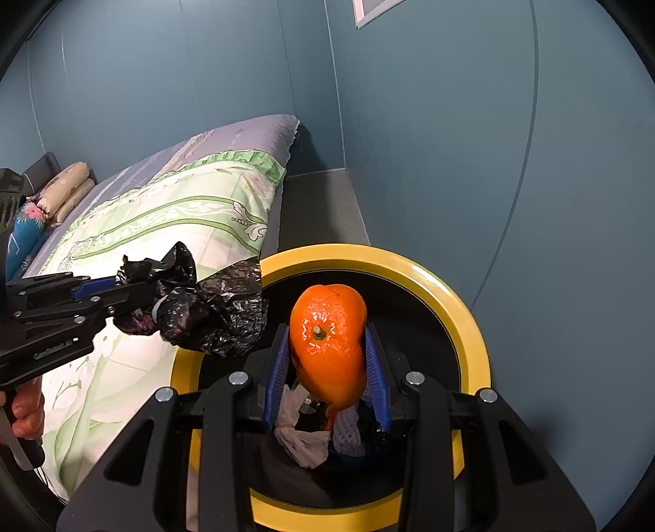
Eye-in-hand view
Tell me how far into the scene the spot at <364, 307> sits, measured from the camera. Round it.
The photo places the spot at <364, 307> at a depth of 5 inches.
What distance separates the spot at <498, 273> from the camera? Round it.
From where the picture was taken, the spot at <498, 273> is about 9 inches away.
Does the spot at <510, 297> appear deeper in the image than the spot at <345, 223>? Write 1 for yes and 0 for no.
0
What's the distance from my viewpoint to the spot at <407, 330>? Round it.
The spot at <407, 330> sits 10 inches from the camera.
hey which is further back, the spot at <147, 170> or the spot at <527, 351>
In terms of distance to the camera, between the spot at <147, 170> and the spot at <527, 351> the larger belongs to the spot at <147, 170>.
